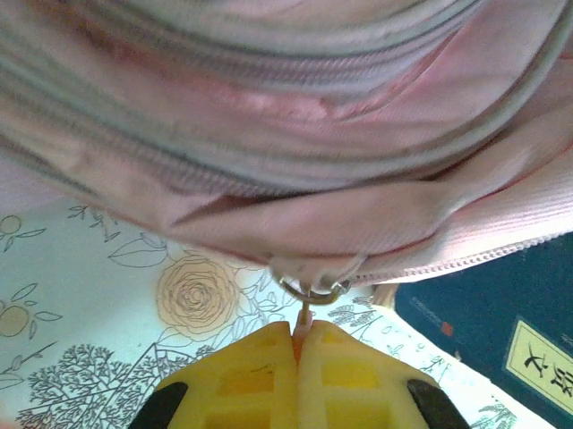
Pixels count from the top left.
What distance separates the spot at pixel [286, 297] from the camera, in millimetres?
Somewhere near 181 mm.
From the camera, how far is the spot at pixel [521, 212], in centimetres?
Somewhere near 11.1 cm.
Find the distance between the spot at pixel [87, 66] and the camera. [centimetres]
It's 10.1 cm away.
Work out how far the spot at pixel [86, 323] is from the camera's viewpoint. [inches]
The depth is 6.1 in.
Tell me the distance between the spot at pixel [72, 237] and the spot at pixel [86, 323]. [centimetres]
Straight line: 4.0 cm.
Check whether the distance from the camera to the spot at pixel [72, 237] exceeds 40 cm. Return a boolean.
False
